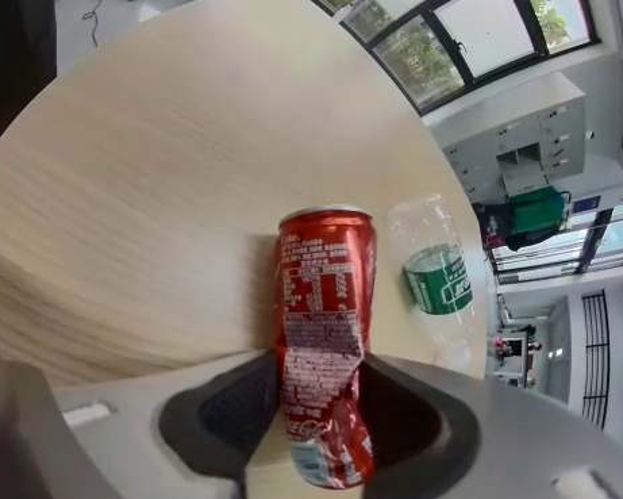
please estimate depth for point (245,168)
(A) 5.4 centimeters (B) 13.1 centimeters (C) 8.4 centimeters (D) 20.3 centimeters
(B) 13.1 centimeters

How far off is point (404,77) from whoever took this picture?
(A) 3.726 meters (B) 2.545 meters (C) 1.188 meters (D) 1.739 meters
(D) 1.739 meters

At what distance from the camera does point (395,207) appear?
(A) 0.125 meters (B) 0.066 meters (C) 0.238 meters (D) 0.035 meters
(C) 0.238 meters

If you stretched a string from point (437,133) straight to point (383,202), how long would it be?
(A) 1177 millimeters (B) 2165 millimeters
(B) 2165 millimeters

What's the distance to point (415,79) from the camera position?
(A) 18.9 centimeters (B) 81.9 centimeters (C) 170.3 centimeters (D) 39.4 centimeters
(C) 170.3 centimeters

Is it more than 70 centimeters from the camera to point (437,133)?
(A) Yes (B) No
(A) Yes

